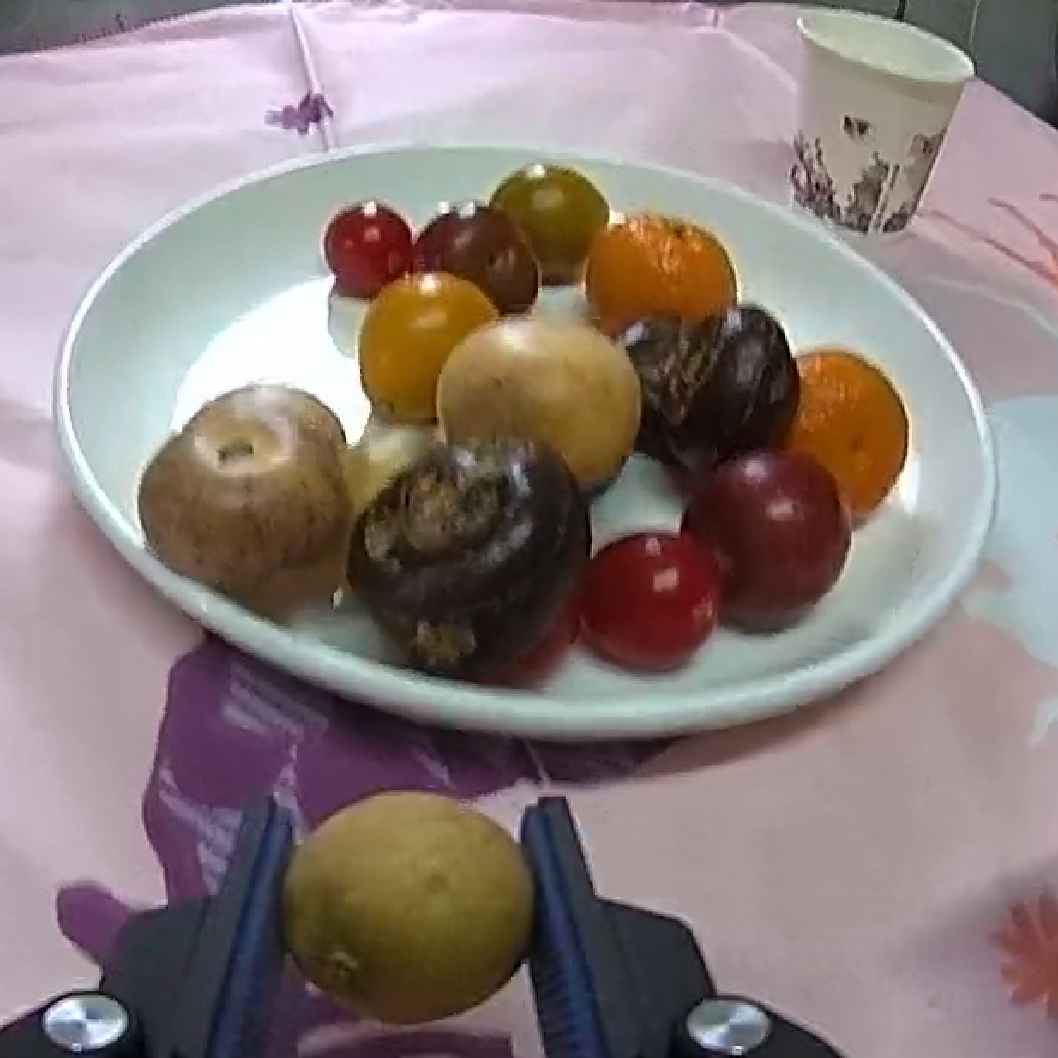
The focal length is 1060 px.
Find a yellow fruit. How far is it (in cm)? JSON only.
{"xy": [405, 895], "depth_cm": 10.4}
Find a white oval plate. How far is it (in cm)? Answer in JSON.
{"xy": [215, 300], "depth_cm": 31.8}
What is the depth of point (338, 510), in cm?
20.9
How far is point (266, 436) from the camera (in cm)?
20.8
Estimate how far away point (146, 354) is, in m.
0.293
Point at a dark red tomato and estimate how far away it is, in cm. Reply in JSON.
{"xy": [654, 594], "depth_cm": 21.5}
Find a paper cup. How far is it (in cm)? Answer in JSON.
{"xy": [882, 83], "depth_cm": 32.7}
